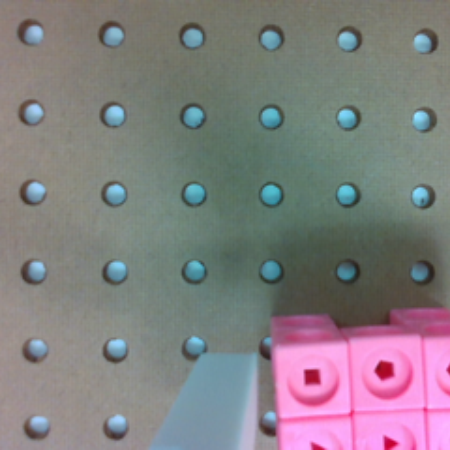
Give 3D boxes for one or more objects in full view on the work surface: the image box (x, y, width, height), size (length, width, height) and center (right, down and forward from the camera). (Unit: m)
1. pink plastic block: [272, 319, 79, 99], [0.021, 0.019, 0.041], [0.024, 0.039, 0.170] m

